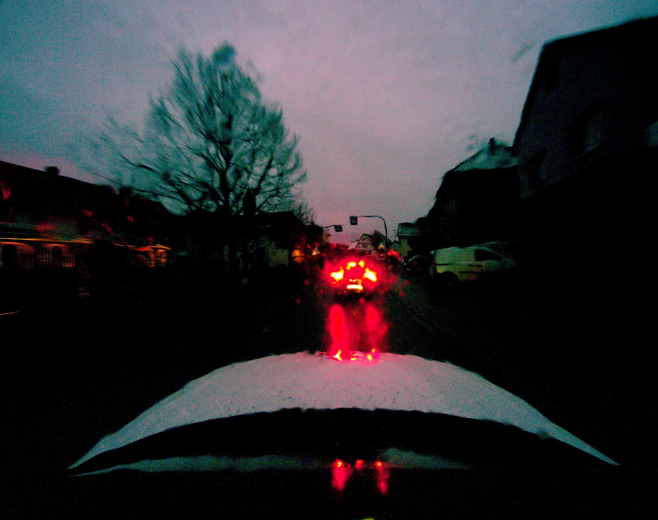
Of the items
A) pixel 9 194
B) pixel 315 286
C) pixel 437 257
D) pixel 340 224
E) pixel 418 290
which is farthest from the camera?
pixel 315 286

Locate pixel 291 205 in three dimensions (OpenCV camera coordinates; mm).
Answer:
(-2642, -3297, 15469)

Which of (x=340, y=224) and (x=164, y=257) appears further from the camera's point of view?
(x=340, y=224)

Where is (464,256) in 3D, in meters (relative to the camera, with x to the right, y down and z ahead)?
(5.88, -0.08, 11.04)

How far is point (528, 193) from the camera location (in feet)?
37.7

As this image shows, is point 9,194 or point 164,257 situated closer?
point 164,257

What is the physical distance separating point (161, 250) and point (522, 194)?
1750 centimetres

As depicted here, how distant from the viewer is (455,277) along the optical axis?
11232 mm

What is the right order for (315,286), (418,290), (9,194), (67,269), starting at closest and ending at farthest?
(67,269) < (418,290) < (9,194) < (315,286)

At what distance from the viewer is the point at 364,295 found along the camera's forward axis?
942cm

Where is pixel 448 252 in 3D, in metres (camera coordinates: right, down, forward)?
(5.25, -0.27, 11.22)

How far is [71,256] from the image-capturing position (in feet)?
24.2

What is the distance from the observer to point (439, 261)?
1124cm

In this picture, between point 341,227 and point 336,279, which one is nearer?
point 336,279

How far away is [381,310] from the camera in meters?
7.26

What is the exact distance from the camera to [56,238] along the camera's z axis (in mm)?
7571

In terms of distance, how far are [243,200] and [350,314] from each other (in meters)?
6.98

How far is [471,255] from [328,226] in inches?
1021

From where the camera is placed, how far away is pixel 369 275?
9.63 metres

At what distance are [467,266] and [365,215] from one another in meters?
17.4

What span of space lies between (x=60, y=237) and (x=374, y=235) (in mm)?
23648

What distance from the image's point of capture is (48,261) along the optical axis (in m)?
6.92

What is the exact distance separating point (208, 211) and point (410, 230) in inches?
1783
